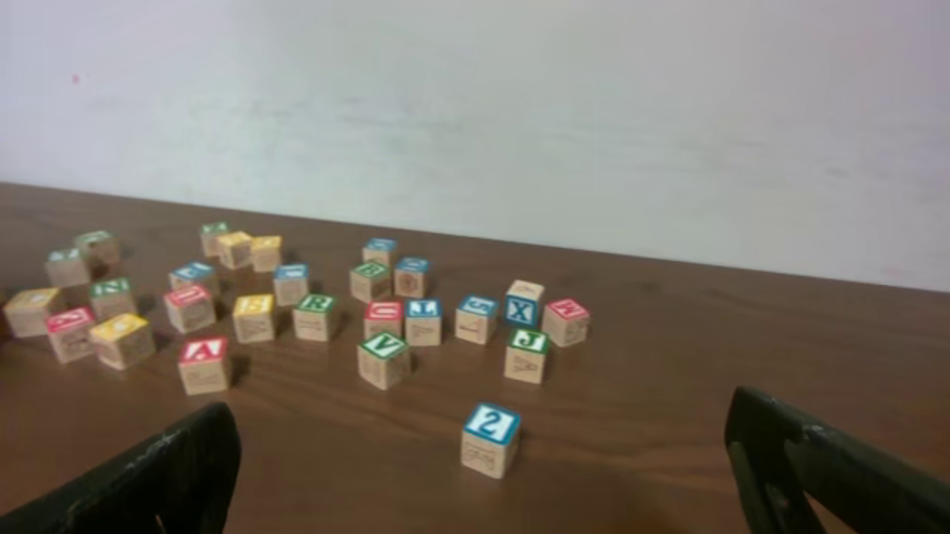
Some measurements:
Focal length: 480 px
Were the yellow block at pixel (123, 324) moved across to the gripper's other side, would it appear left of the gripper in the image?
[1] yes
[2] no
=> 2
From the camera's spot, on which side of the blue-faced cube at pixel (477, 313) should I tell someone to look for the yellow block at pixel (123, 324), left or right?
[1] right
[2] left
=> 2
